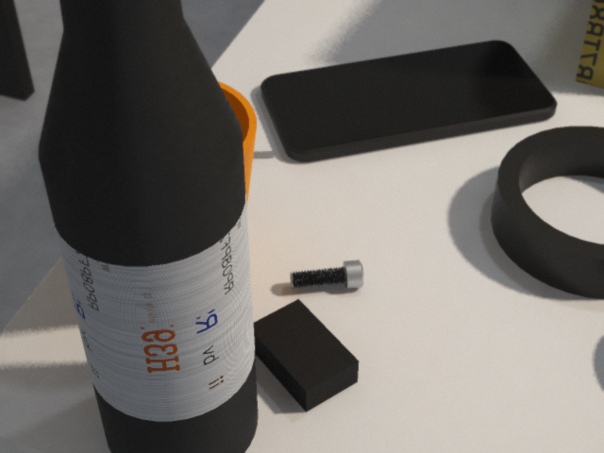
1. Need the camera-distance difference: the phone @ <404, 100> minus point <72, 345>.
11.5 cm
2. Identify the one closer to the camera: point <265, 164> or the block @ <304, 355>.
the block @ <304, 355>
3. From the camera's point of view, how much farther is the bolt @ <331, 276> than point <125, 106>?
17.2 cm
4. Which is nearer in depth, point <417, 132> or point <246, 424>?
point <246, 424>
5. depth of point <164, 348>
30.5 cm
